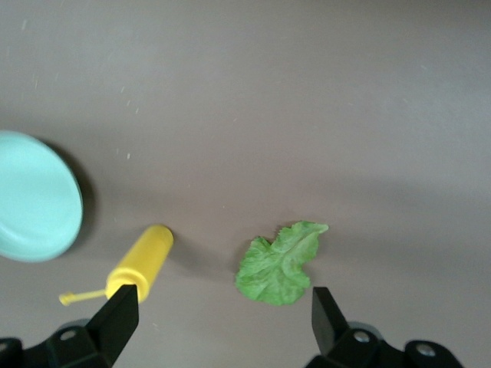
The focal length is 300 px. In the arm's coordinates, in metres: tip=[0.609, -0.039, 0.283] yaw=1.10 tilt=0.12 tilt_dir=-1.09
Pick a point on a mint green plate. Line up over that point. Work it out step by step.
Mint green plate: at (40, 191)
Spot straight below the gripper: (251, 184)
Gap right in the picture ≈ -0.333 m
Gap up in the picture ≈ -0.011 m
Picture right, in the arm's axes = (cos(yaw), sin(yaw)) = (cos(1.10), sin(1.10)) = (0.454, 0.891)
Picture up, in the arm's axes = (-sin(yaw), cos(yaw)) = (-0.891, 0.454)
Move = gap right × picture right + gap up × picture up = -0.333 × (0.454, 0.891) + (-0.011) × (-0.891, 0.454) = (-0.141, -0.302) m
New position = tip + move = (0.609, -0.039) + (-0.141, -0.302) = (0.468, -0.341) m
Length of the move = √((-0.141)² + (-0.302)²) = 0.333 m
Lined up before moving (within 0.02 m)? 0.333 ≥ 0.02, so no
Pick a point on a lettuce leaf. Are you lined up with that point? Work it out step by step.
Lettuce leaf: at (270, 276)
Spot straight below the gripper: (251, 184)
Gap right in the picture ≈ 0.029 m
Gap up in the picture ≈ -0.147 m
Picture right, in the arm's axes = (cos(yaw), sin(yaw)) = (cos(1.10), sin(1.10)) = (0.454, 0.891)
Picture up, in the arm's axes = (-sin(yaw), cos(yaw)) = (-0.891, 0.454)
Move = gap right × picture right + gap up × picture up = 0.029 × (0.454, 0.891) + (-0.147) × (-0.891, 0.454) = (0.144, -0.041) m
New position = tip + move = (0.609, -0.039) + (0.144, -0.041) = (0.753, -0.080) m
Length of the move = √(0.144² + (-0.041)²) = 0.150 m
Lined up (within 0.02 m)? 0.150 ≥ 0.02, so no
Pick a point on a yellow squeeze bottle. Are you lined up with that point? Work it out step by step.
Yellow squeeze bottle: at (139, 267)
Spot straight below the gripper: (251, 184)
Gap right in the picture ≈ -0.126 m
Gap up in the picture ≈ -0.073 m
Picture right, in the arm's axes = (cos(yaw), sin(yaw)) = (cos(1.10), sin(1.10)) = (0.454, 0.891)
Picture up, in the arm's axes = (-sin(yaw), cos(yaw)) = (-0.891, 0.454)
Move = gap right × picture right + gap up × picture up = -0.126 × (0.454, 0.891) + (-0.073) × (-0.891, 0.454) = (0.008, -0.145) m
New position = tip + move = (0.609, -0.039) + (0.008, -0.145) = (0.617, -0.184) m
Length of the move = √(0.008² + (-0.145)²) = 0.145 m
Lined up (within 0.02 m)? 0.145 ≥ 0.02, so no
